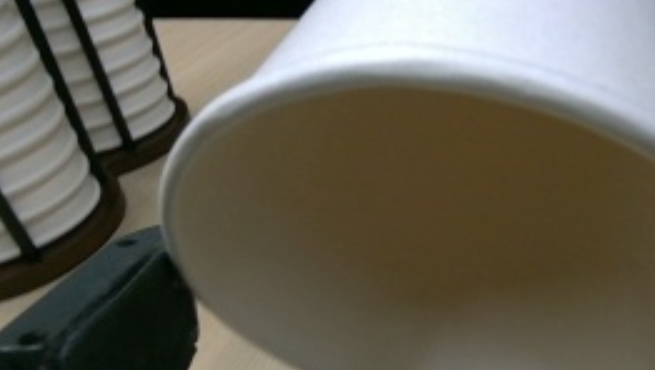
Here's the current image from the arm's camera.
point [48, 133] range from camera (centimeters)	26.6
which nearer point [91, 116] vs point [146, 296]	point [146, 296]
camera proximity point [13, 191] vs point [96, 163]	point [13, 191]
